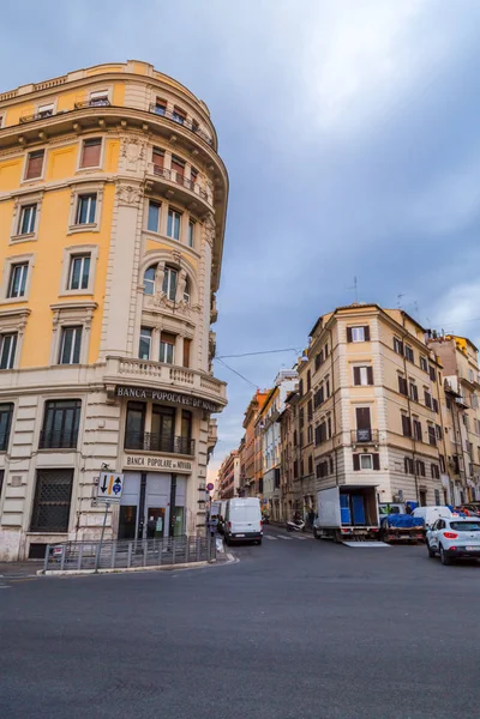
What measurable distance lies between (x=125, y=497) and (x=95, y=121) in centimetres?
1836

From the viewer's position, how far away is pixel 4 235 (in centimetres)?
2552

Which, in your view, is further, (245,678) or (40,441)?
(40,441)

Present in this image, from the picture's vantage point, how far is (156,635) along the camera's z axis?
22.7ft

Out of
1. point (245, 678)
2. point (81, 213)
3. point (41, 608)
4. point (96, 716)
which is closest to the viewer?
point (96, 716)

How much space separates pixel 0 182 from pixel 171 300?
1145 cm

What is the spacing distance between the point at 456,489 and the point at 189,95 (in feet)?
140

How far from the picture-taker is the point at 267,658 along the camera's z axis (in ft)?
19.3

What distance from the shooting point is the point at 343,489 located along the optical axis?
94.3 ft

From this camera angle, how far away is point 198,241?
27.5 meters

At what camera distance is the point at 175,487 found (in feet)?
74.2

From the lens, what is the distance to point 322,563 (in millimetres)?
17656

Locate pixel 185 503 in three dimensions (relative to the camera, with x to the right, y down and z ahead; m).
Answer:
(-2.49, 6.59, 23.03)

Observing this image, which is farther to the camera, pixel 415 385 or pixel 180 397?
pixel 415 385

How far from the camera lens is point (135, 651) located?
20.2 ft

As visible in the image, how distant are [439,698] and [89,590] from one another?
8.68m

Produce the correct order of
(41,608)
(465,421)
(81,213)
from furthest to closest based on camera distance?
(465,421), (81,213), (41,608)

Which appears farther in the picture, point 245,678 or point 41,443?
point 41,443

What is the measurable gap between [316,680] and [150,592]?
6634 mm

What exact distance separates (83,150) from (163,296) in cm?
886

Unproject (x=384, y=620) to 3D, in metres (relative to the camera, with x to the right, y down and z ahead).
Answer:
(2.30, 4.15, 8.05)

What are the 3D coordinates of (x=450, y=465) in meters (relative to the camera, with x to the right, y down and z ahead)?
(20.60, 10.39, 49.47)

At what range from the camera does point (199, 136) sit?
27.9 metres
